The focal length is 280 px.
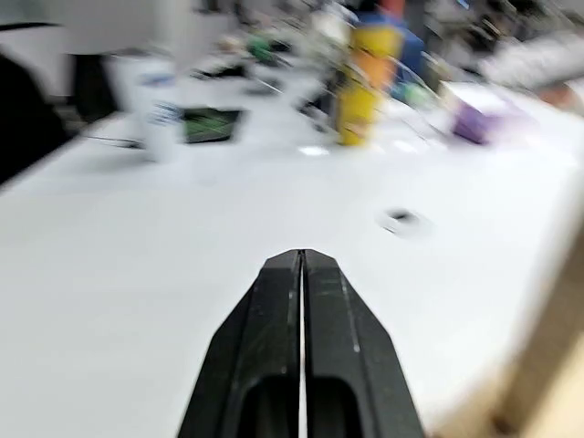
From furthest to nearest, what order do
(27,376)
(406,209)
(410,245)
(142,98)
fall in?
(142,98), (406,209), (410,245), (27,376)

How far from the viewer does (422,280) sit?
10.47 inches

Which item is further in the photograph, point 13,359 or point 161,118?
point 161,118

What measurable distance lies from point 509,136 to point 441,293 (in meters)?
0.431

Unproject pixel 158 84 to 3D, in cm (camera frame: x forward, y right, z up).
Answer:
(44.7, -22.5, 25.0)

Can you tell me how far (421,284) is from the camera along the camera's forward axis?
0.263 metres

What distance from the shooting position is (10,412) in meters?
0.190

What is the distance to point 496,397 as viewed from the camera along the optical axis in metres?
0.172

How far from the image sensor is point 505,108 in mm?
489

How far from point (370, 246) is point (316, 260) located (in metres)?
0.238

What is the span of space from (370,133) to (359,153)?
57mm

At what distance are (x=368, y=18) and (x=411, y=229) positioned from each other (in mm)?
342

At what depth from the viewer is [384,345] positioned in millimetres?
61

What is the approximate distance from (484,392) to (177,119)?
564mm

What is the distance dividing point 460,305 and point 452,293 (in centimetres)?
1.5

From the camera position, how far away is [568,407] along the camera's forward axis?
15.5 centimetres

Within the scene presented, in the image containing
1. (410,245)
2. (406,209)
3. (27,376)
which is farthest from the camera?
(406,209)

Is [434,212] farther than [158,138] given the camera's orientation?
No

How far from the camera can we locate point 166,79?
0.456 metres

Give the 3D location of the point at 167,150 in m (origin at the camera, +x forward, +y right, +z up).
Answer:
(0.508, -0.240, 0.164)

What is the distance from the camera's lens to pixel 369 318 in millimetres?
65

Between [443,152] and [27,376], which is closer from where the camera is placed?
[27,376]

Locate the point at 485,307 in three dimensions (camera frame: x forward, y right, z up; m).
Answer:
(0.234, 0.158, -0.058)
